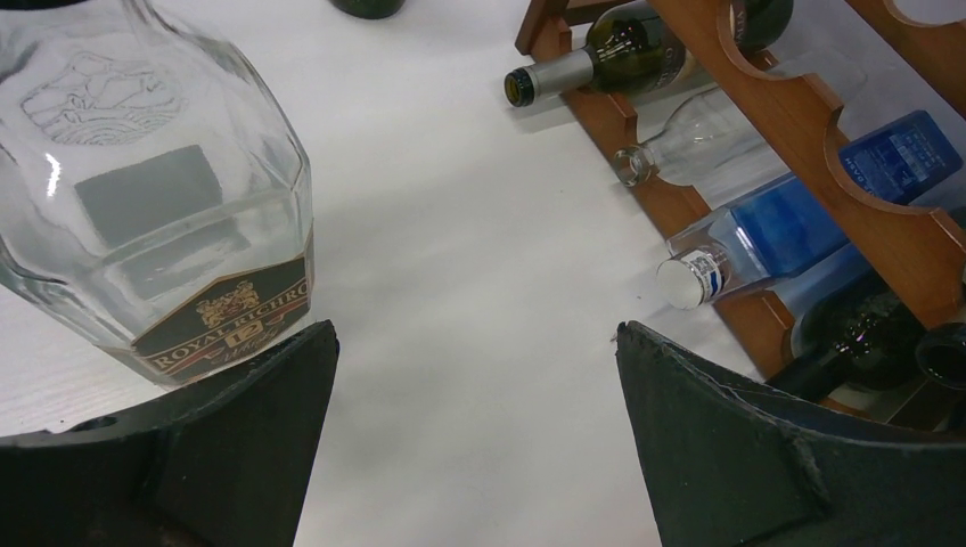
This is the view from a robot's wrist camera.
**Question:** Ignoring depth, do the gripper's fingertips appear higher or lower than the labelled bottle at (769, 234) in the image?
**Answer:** lower

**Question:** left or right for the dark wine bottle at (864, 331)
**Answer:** right

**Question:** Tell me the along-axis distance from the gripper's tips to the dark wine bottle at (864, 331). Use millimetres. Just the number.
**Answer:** 96

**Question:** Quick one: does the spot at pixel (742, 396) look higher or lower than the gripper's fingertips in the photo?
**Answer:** lower

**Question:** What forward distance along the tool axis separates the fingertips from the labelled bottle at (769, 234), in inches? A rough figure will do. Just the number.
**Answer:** 5

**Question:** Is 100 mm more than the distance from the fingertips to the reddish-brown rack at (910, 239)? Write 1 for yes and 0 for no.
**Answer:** 0

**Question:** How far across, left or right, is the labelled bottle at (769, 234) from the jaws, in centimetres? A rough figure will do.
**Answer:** right 18

